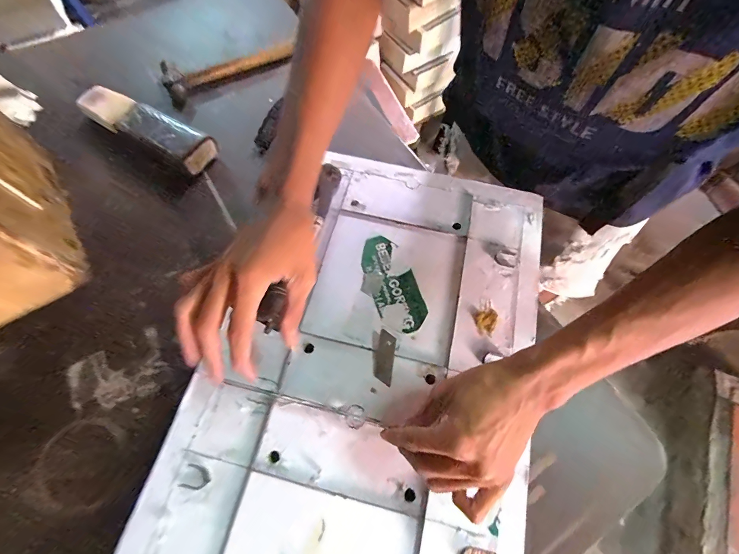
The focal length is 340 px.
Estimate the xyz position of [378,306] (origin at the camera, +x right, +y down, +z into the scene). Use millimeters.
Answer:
(10, 33, 382)

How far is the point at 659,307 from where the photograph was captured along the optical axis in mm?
256

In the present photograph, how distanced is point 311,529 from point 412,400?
0.465 feet

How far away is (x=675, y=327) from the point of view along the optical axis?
25.1 cm

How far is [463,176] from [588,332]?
372mm

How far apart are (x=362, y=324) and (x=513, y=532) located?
0.229m

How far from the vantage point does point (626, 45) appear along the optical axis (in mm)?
200

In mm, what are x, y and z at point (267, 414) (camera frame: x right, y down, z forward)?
(-100, 134, 336)

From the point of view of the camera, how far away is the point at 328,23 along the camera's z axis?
0.312 metres

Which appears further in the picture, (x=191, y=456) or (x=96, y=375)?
(x=96, y=375)

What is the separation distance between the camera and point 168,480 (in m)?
0.312

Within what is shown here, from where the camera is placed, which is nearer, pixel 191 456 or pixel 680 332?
pixel 680 332

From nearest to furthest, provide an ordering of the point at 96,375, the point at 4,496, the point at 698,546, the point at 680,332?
1. the point at 680,332
2. the point at 4,496
3. the point at 96,375
4. the point at 698,546

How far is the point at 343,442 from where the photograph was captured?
0.327 metres

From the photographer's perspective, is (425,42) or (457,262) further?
(425,42)

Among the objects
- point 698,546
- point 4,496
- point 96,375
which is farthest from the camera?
point 698,546

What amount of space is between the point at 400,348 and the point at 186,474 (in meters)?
0.231

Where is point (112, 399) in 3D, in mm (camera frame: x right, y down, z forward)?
(-264, 126, 353)

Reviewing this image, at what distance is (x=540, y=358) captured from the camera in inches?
11.08

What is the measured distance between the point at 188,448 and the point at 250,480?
0.066m

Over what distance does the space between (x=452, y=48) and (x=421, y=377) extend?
1.267m

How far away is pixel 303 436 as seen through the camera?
32.9 cm

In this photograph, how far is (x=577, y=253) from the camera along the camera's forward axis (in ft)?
1.608
